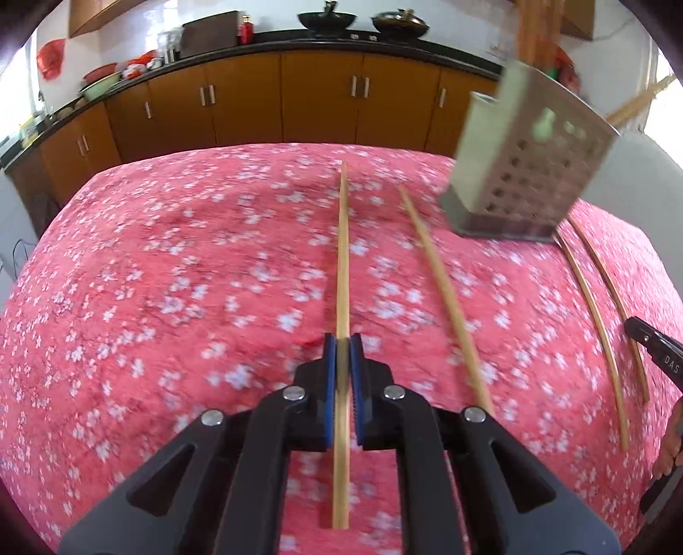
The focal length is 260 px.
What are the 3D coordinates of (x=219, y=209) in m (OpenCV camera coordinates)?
(-0.098, -0.056, 0.192)

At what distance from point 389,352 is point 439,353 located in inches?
1.09

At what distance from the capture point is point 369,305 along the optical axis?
0.147 m

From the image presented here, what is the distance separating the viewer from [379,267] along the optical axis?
0.165 m

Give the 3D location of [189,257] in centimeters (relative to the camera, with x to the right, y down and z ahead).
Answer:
(-10.3, -1.5, 15.9)

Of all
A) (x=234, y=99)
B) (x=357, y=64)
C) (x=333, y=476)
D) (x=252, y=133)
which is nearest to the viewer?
(x=333, y=476)

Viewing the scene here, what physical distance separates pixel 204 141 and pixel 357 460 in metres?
1.567

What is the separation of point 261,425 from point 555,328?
0.195m

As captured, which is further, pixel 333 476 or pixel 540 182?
pixel 540 182

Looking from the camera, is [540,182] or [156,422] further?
[540,182]

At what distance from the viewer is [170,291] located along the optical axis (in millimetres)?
141

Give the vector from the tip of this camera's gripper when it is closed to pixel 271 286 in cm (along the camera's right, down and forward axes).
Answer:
(-4.0, -3.0, 1.9)

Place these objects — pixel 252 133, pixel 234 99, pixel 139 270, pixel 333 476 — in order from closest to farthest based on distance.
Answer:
1. pixel 333 476
2. pixel 139 270
3. pixel 234 99
4. pixel 252 133

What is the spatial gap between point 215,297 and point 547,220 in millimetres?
275

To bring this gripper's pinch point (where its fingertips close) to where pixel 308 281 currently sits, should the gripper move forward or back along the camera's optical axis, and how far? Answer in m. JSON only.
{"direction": "forward", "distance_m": 0.023}

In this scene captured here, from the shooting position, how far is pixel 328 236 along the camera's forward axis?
17.9 centimetres

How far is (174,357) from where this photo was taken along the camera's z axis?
11.5 centimetres

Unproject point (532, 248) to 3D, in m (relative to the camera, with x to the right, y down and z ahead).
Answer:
(0.179, -0.028, 0.194)

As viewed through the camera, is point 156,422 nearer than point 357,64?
Yes

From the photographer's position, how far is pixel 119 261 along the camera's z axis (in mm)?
151

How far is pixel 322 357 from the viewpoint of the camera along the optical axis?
10.0cm

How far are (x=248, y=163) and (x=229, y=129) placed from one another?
1226 millimetres

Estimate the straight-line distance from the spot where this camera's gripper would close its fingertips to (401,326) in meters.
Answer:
0.036

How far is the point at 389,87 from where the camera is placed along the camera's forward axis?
0.996 m

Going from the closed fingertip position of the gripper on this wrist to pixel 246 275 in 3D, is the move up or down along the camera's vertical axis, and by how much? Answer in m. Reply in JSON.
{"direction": "up", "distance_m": 0.037}

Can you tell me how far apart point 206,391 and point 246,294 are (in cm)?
6.0

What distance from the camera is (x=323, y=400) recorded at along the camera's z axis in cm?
7.7
